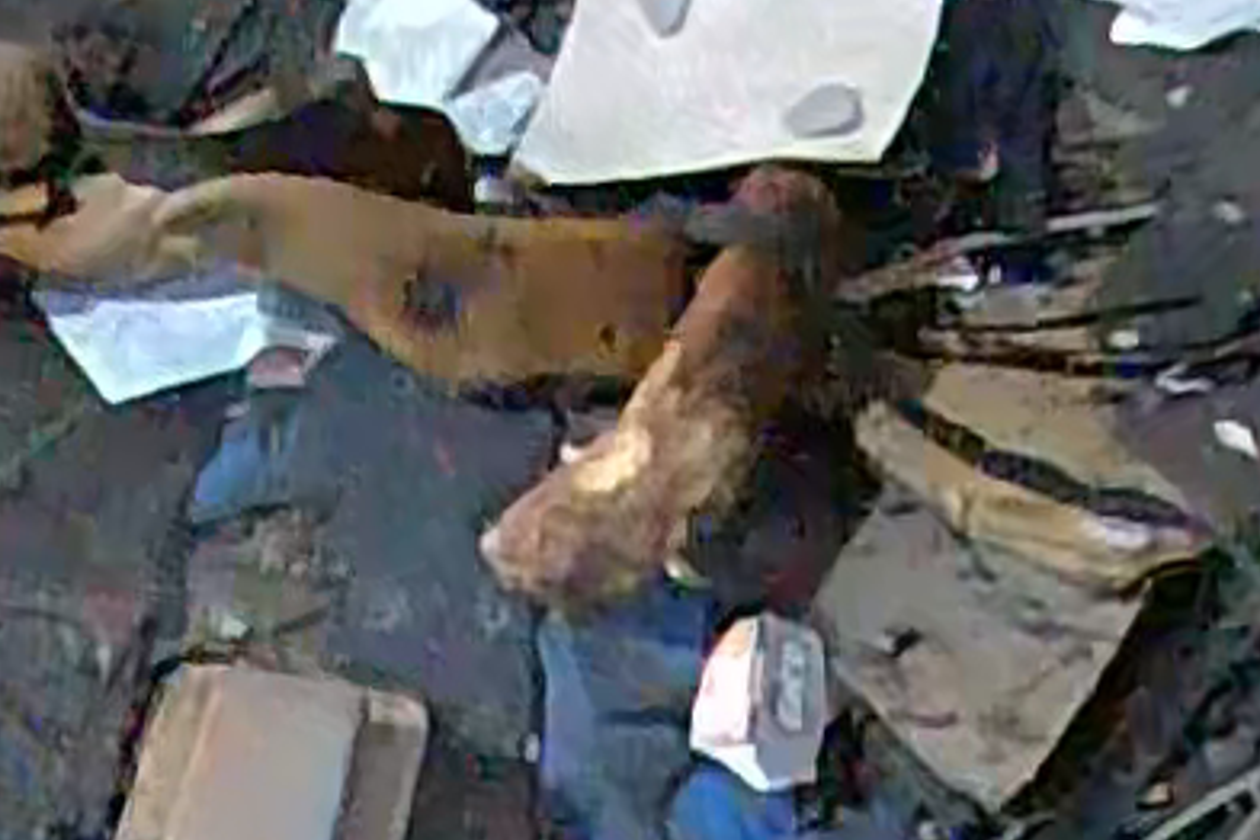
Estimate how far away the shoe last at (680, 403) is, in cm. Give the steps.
Edges: (830, 189), (529, 600)
Actual size ≈ 20.7 cm
Size in the image = √((830 - 529)² + (600 - 189)²) = 509 px
Focal length ≈ 1940 px
Distance = focal length · actual size / size in the image = 1940 · 20.7 / 509 = 78.9 cm
